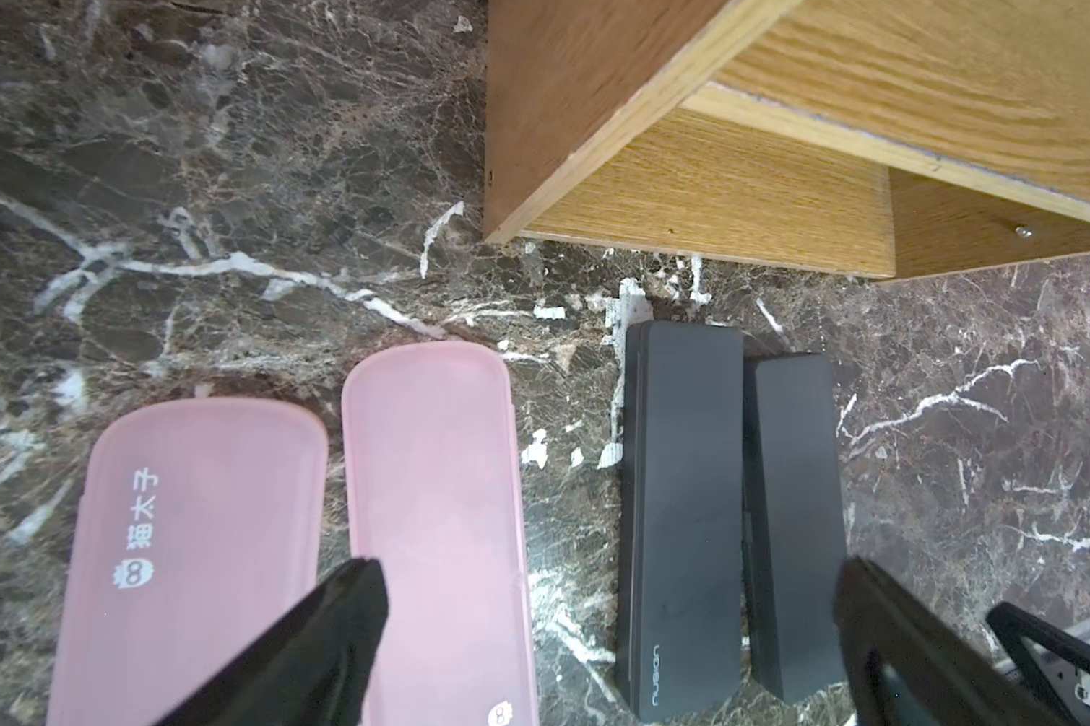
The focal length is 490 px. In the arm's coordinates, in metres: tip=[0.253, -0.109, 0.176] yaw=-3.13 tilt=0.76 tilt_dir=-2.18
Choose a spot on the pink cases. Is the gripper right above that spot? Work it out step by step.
Pink cases: at (441, 477)
Spot straight below the gripper: (455, 466)
Gap right in the picture ≈ -0.006 m
Gap up in the picture ≈ -0.004 m
Picture right, in the arm's axes = (cos(yaw), sin(yaw)) = (cos(-3.13), sin(-3.13)) = (-1.000, -0.012)
Picture up, in the arm's axes = (-sin(yaw), cos(yaw)) = (0.012, -1.000)
Move = gap right × picture right + gap up × picture up = -0.006 × (-1.000, -0.012) + (-0.004) × (0.012, -1.000) = (0.006, 0.004) m
Target = tip + move = (0.253, -0.109) + (0.006, 0.004) = (0.259, -0.105) m
Length of the move = √(0.006² + 0.004²) = 0.007 m
Lined up (within 0.02 m)? 0.007 < 0.02, so yes
